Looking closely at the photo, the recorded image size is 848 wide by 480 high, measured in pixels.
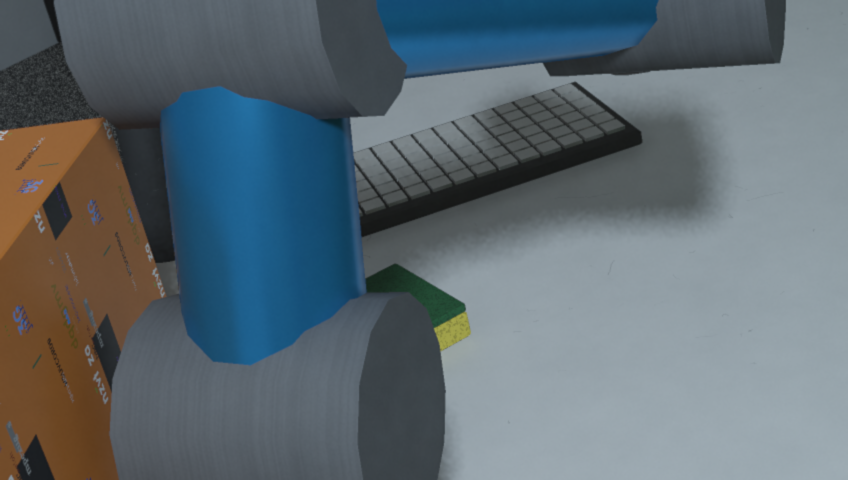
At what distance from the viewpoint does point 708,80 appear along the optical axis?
123.3cm

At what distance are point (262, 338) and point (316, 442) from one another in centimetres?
4.5

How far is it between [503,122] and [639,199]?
0.574 ft

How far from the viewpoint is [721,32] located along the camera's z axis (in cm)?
60.7

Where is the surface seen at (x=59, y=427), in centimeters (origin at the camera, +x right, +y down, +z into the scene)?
(-13.6, 7.0, 52.5)

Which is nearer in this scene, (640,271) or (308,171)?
(308,171)

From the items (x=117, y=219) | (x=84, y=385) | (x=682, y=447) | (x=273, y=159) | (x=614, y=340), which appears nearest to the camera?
(x=273, y=159)

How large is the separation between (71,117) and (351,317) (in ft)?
9.15

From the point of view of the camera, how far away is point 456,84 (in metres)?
1.34

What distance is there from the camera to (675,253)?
3.256ft

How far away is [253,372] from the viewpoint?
52.1 centimetres

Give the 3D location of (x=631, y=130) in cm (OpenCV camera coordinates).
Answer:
(16.9, -8.9, 114.4)

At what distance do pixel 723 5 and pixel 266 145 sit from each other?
214 millimetres

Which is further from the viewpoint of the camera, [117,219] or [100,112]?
[117,219]

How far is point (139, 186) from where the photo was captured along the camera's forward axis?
86.6cm

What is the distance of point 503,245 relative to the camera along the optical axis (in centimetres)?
105.0

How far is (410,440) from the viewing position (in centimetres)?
55.1
